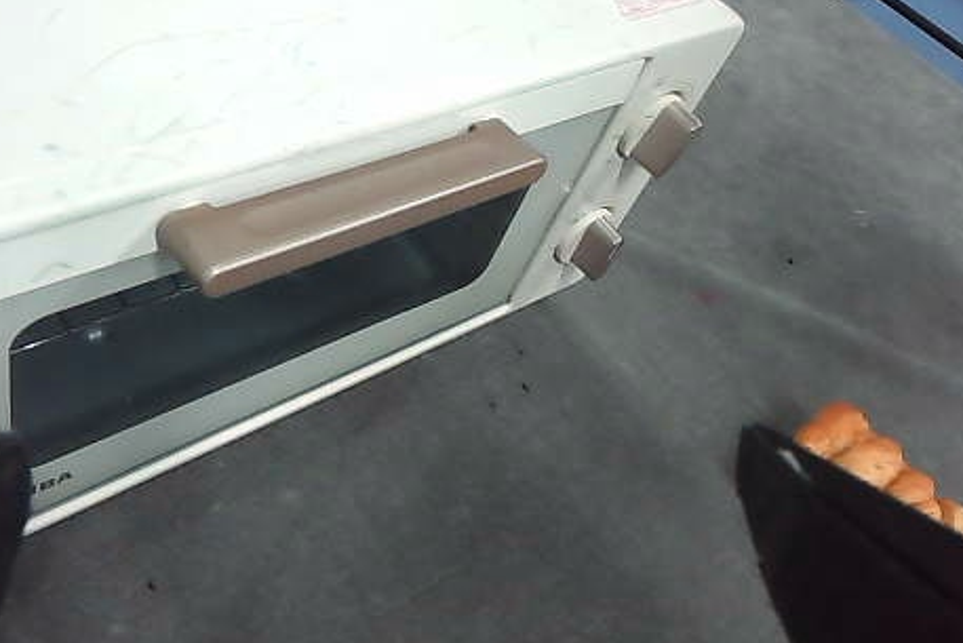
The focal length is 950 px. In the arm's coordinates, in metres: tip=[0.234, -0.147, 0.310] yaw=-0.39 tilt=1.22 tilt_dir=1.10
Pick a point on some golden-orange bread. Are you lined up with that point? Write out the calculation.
Golden-orange bread: at (873, 460)
Going straight down, the gripper lands: below the picture
Offset right in the picture ~ 0.296 m
Offset up in the picture ~ 0.207 m
Picture right, in the arm's axes = (cos(yaw), sin(yaw)) = (cos(-0.39), sin(-0.39)) = (0.925, -0.380)
Picture up, in the arm's axes = (-sin(yaw), cos(yaw)) = (0.380, 0.925)
Move = offset right * picture right + offset up * picture up = 0.296 * (0.925, -0.380) + 0.207 * (0.380, 0.925) = (0.352, 0.079) m
Target = tip + move = (0.234, -0.147) + (0.352, 0.079) = (0.586, -0.068) m
Length of the move = sqrt(0.352**2 + 0.079**2) = 0.361 m
Lined up (within 0.02 m)? 0.361 >= 0.02, so no
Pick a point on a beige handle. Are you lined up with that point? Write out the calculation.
Beige handle: at (247, 243)
Going straight down, the gripper lands: below the picture
Offset right in the picture ~ -0.023 m
Offset up in the picture ~ 0.126 m
Picture right, in the arm's axes = (cos(yaw), sin(yaw)) = (cos(-0.39), sin(-0.39)) = (0.925, -0.380)
Picture up, in the arm's axes = (-sin(yaw), cos(yaw)) = (0.380, 0.925)
Move = offset right * picture right + offset up * picture up = -0.023 * (0.925, -0.380) + 0.126 * (0.380, 0.925) = (0.027, 0.125) m
Target = tip + move = (0.234, -0.147) + (0.027, 0.125) = (0.261, -0.022) m
Length of the move = sqrt(0.027**2 + 0.125**2) = 0.128 m
Lined up (within 0.02 m)? 0.128 >= 0.02, so no
